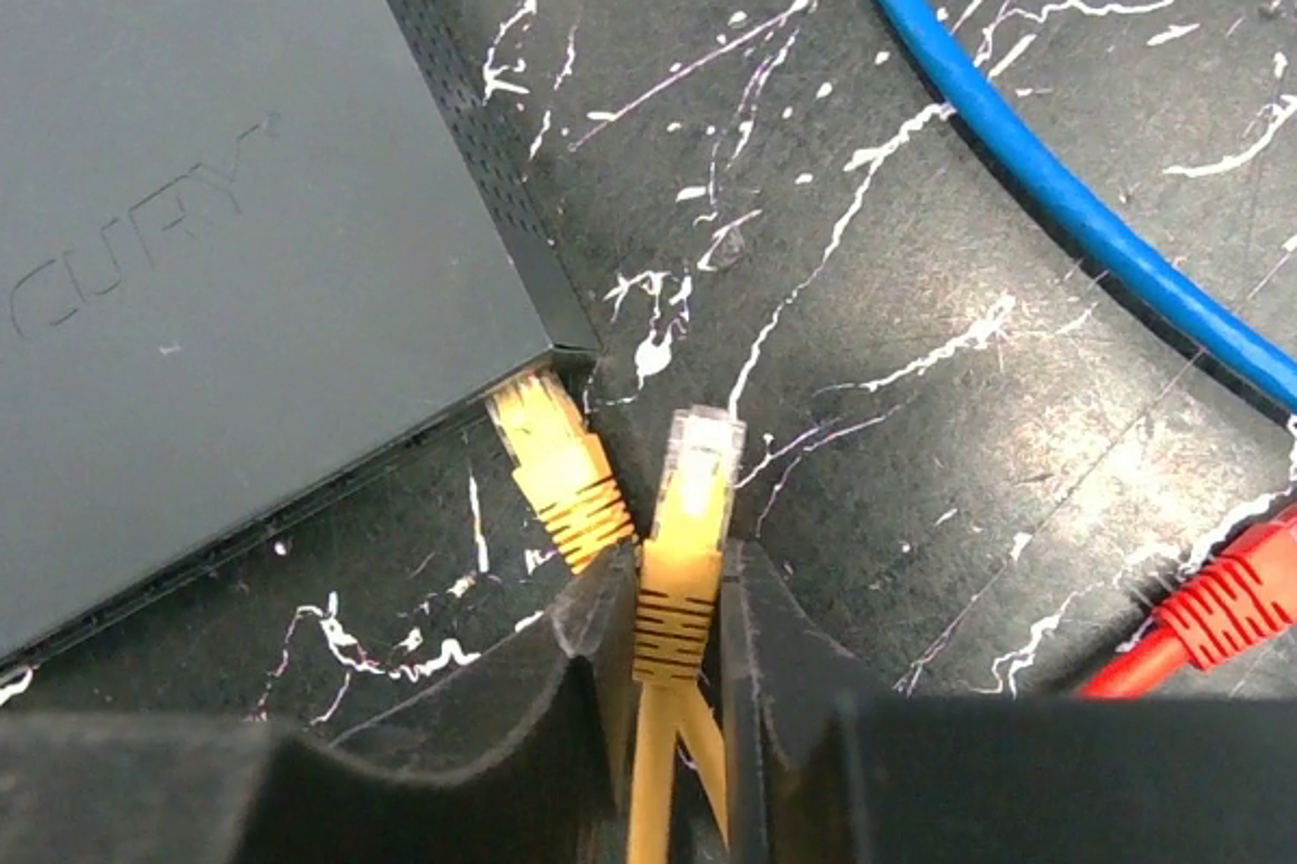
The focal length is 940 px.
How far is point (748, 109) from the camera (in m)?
0.158
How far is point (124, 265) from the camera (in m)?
0.154
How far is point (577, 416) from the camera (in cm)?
15.5
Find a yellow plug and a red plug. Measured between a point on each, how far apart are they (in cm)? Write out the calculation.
Yellow plug: at (559, 460), depth ≈ 15.0 cm
Red plug: at (1267, 585), depth ≈ 13.5 cm
Difference across the image ≈ 10.7 cm
Depth difference = 15.0 - 13.5 = 1.5 cm
Distance = sqrt(difference across the image^2 + depth difference^2) = sqrt(10.7^2 + 1.5^2) = 10.8 cm
